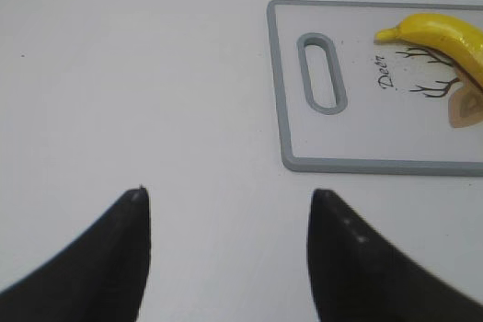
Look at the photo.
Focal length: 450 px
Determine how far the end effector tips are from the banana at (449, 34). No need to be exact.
42 cm
